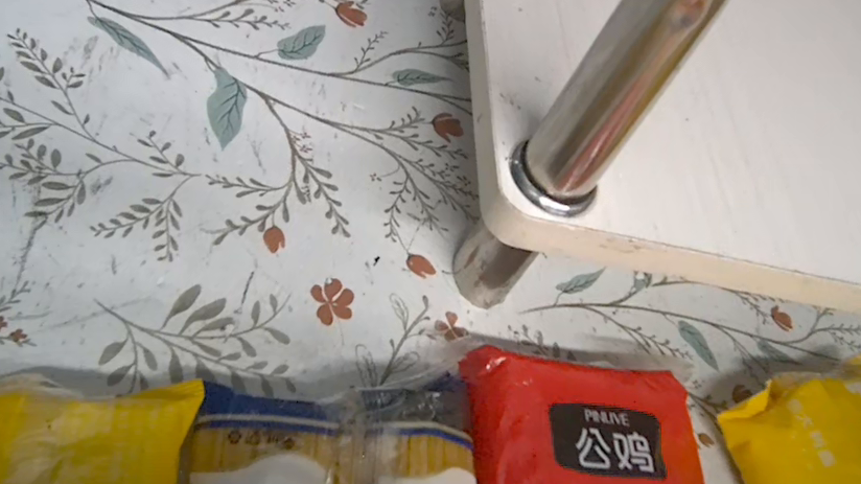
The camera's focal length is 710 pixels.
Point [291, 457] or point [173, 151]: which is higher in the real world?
point [291, 457]

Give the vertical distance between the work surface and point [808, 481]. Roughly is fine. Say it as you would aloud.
eighteen millimetres

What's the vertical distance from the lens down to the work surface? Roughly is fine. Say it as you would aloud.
two hundred twenty millimetres

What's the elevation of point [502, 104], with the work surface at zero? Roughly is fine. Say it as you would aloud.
sixty-four millimetres

